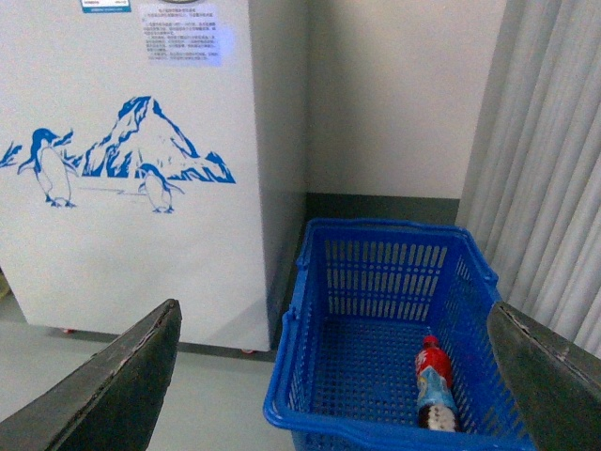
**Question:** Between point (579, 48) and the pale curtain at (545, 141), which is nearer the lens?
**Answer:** point (579, 48)

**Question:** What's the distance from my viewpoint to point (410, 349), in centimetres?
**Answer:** roughly 76.9 cm

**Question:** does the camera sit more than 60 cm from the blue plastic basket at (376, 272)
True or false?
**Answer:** true

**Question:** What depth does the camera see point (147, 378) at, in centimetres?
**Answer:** roughly 8.2 cm

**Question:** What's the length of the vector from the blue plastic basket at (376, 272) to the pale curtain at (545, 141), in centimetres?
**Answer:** roughly 38.4 cm

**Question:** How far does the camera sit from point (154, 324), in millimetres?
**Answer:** roughly 86 mm

